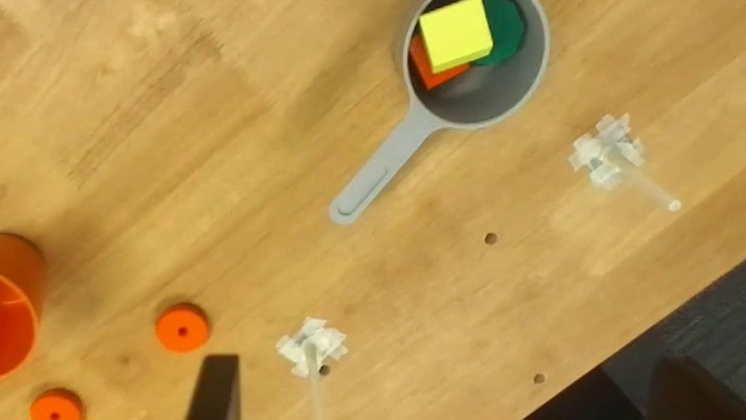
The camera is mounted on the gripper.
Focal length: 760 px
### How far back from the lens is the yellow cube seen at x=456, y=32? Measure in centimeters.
Roughly 42.3 centimeters from the viewpoint.

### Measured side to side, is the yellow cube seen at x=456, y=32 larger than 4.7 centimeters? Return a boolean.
false

